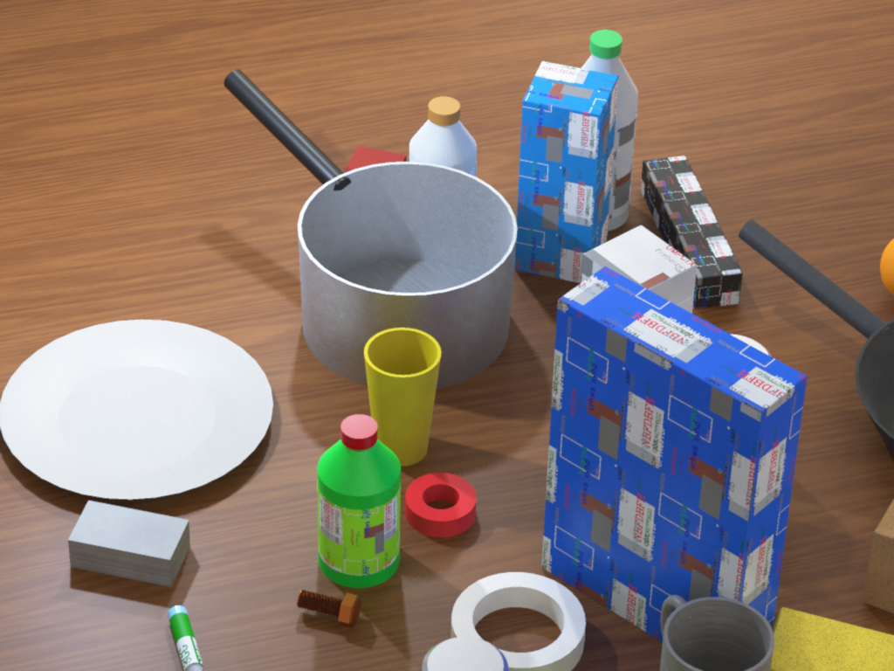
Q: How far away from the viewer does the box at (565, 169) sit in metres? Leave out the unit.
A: 2.61
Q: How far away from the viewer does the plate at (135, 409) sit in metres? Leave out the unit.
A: 2.53
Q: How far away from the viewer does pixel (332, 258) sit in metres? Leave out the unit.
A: 2.66
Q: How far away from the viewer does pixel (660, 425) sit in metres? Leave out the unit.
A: 2.19
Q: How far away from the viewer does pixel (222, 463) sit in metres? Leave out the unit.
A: 2.46
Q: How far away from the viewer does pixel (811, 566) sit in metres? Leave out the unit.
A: 2.40
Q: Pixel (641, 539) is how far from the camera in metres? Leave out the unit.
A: 2.28
